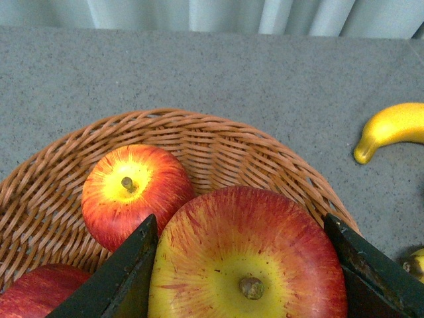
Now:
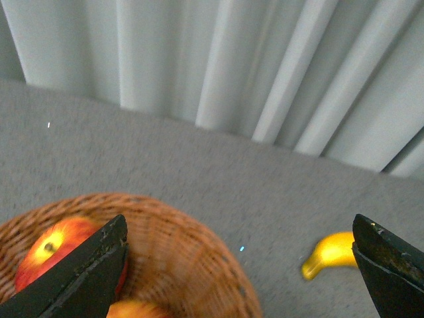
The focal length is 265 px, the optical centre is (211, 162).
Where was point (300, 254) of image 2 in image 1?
[347, 141]
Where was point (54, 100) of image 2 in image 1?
[14, 37]
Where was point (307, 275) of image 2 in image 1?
[363, 159]
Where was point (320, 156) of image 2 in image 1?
[340, 36]
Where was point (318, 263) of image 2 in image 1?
[373, 143]
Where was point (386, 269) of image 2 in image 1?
on the gripper
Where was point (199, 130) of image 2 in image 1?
[196, 35]
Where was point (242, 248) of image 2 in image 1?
hidden
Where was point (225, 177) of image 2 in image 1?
[242, 79]
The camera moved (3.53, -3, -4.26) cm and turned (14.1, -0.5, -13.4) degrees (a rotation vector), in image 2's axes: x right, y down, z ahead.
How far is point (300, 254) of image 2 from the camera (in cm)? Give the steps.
Match in image 1: (347, 141)
Lens distortion: small
With the camera's turn undone = (347, 141) rotated by (-14.1, 0.5, 13.4) degrees = (347, 240)
Disparity in x = 347 - 300 = 47 px
Pixels from centre = 347 - 211 = 136 px
Depth = (focal length * move right - pixels from centre * move ahead) / disparity = (265 * 3.53 - 136 * (-4.26)) / 47 = (935.45 - (-579.36)) / 47 = 1514.81 / 47 = 32.2 cm
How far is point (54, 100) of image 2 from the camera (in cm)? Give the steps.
Match in image 1: (14, 37)
Lens distortion: small
With the camera's turn undone = (14, 37) rotated by (-14.1, 0.5, 13.4) degrees = (60, 73)
Disparity in y = 73 - 100 = -27 px
Pixels from centre = 73 - 162 = -89 px
Depth = (focal length * move down - pixels from centre * move ahead) / disparity = (265 * (-3) - (-89) * (-4.26)) / (-27) = (-795 - 379.14) / (-27) = -1174.14 / (-27) = 43.5 cm
